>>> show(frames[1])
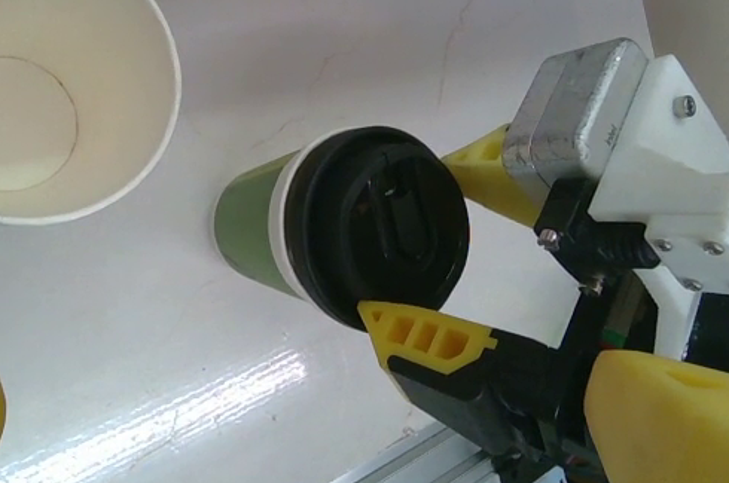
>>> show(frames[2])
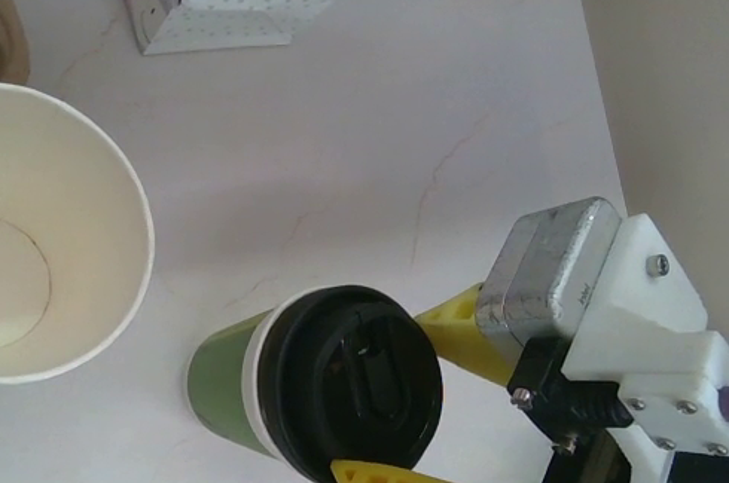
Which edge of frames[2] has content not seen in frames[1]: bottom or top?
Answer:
top
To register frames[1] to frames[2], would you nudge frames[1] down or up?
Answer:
down
